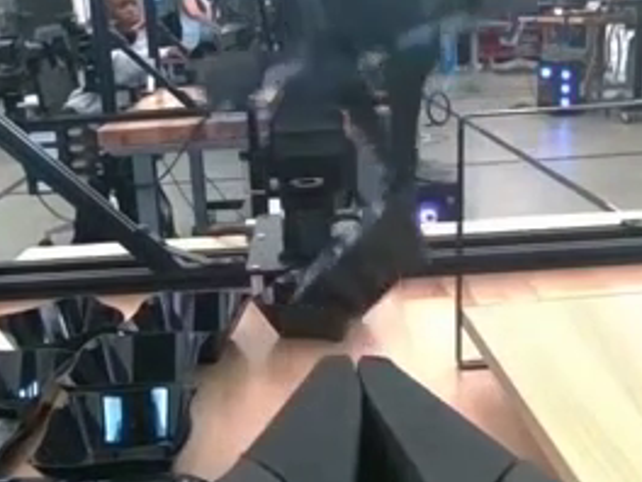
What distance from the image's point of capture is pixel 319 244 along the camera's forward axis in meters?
0.718

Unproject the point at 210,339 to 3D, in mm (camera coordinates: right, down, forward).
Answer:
(-82, 73, 571)

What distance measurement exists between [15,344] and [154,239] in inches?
6.93

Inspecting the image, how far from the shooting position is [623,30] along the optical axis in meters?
4.043

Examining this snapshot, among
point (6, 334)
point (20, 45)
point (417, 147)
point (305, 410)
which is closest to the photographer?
point (305, 410)

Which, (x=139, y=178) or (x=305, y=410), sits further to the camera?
(x=139, y=178)

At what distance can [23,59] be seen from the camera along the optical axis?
177.1 centimetres

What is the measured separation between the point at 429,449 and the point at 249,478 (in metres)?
0.019

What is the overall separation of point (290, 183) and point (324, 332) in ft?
0.511

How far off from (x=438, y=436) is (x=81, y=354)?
0.468 metres

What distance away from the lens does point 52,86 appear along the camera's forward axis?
189.8cm

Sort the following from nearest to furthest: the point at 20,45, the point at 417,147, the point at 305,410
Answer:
1. the point at 305,410
2. the point at 417,147
3. the point at 20,45

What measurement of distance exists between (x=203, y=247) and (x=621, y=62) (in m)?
3.774

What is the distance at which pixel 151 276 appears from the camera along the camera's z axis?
714 millimetres

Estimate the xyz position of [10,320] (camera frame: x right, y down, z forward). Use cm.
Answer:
(-23.9, 6.1, 59.1)

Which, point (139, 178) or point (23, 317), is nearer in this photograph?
point (23, 317)

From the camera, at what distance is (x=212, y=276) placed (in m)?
0.713

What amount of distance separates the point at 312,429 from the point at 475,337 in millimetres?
507

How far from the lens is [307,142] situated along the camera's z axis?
0.695 meters

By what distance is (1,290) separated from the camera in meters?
0.713

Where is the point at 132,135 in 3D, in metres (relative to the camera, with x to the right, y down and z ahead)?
(-0.413, -0.230, 1.702)

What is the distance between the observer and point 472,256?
73.5cm

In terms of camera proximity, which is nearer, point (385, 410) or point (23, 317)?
point (385, 410)
